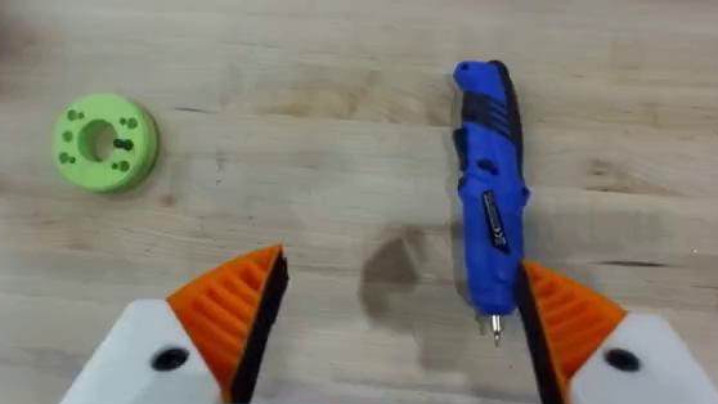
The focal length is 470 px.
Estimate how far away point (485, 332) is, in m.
0.40
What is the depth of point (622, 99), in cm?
39.7
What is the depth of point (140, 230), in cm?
42.7
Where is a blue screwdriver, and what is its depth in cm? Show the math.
Pixel: (493, 192)
Opposite edges: (480, 61), (505, 315)
Apparent span = √((505 − 480)² + (315 − 61)²) = 255 px
Physical span ≈ 20.1 cm
Distance = focal length × physical span / apparent span = 470 × 20.1 / 255 = 37.0 cm
